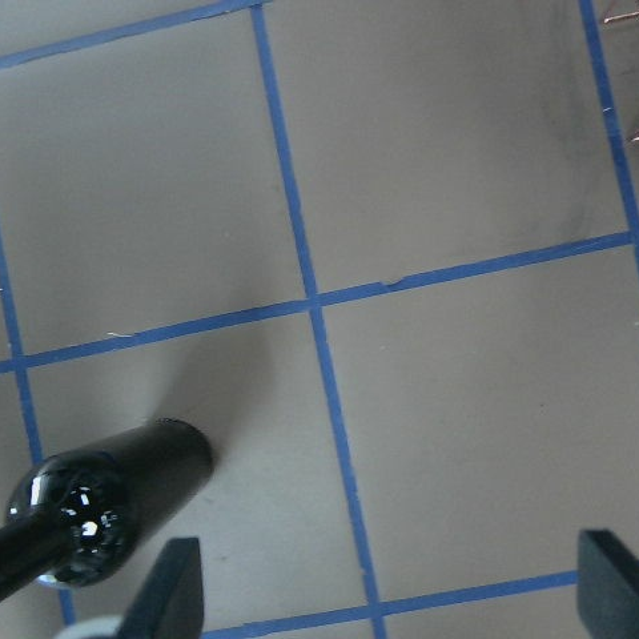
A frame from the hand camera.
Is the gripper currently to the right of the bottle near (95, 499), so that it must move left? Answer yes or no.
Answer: Yes.
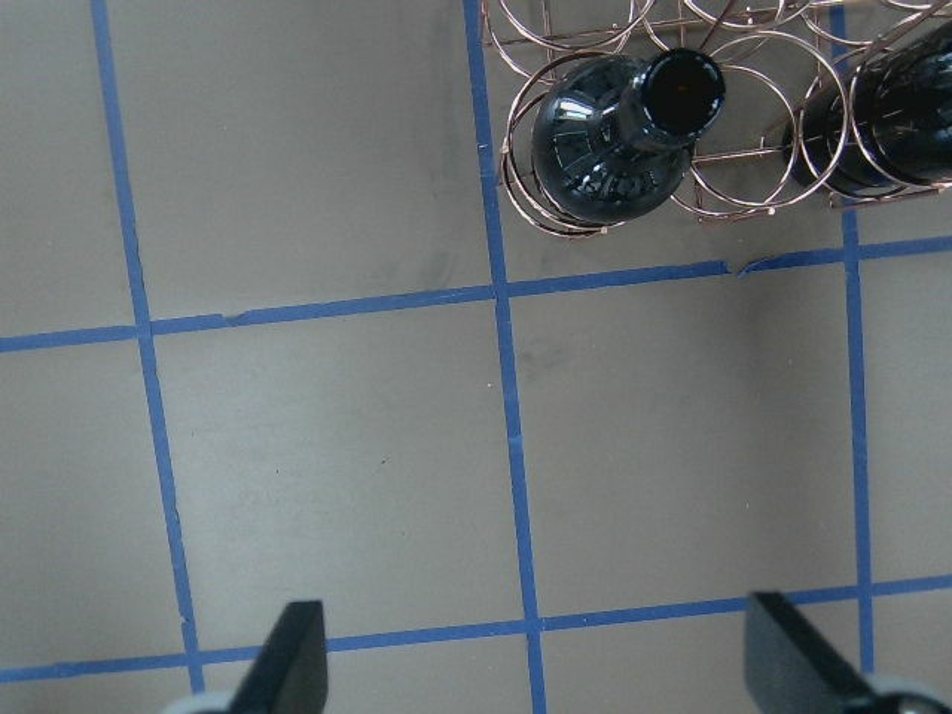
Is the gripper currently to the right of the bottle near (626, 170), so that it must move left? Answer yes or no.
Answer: No.
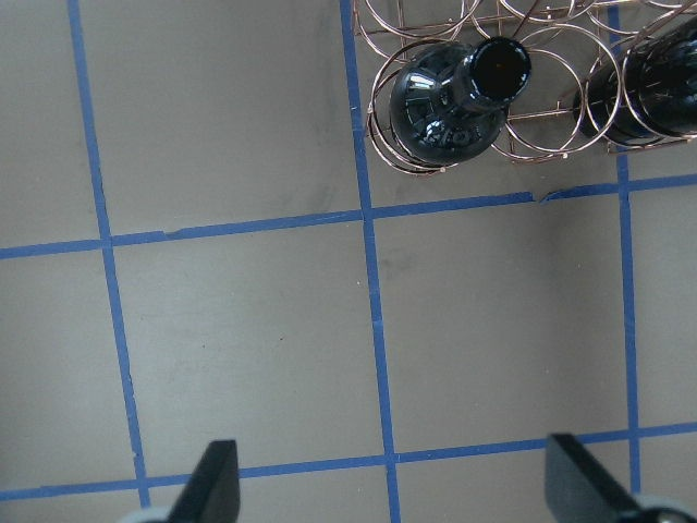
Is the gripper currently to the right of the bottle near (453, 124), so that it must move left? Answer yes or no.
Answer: No.
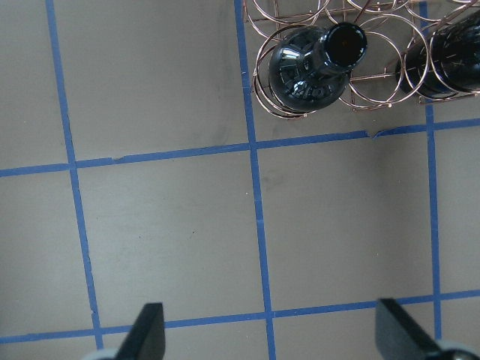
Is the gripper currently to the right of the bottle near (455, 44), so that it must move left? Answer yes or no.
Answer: No.
